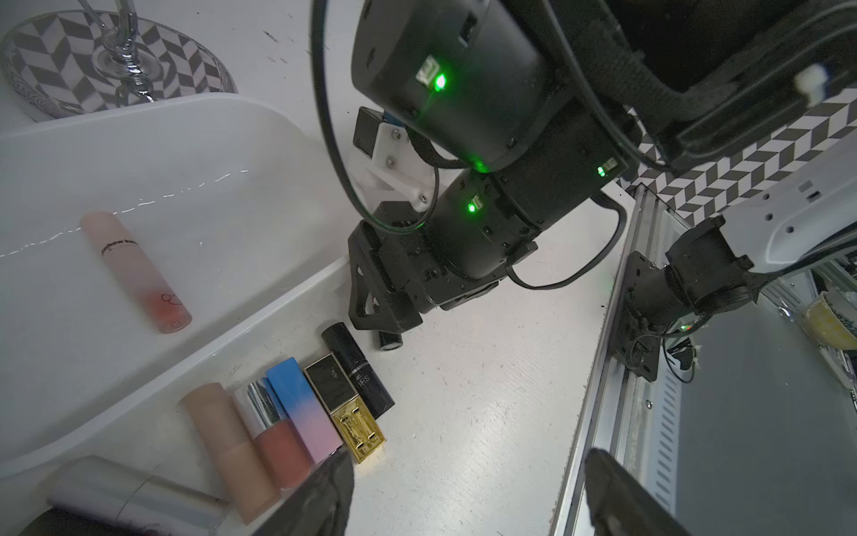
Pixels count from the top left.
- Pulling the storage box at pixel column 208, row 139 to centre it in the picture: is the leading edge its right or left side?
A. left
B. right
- B
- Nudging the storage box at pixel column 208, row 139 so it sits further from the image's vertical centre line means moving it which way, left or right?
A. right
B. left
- B
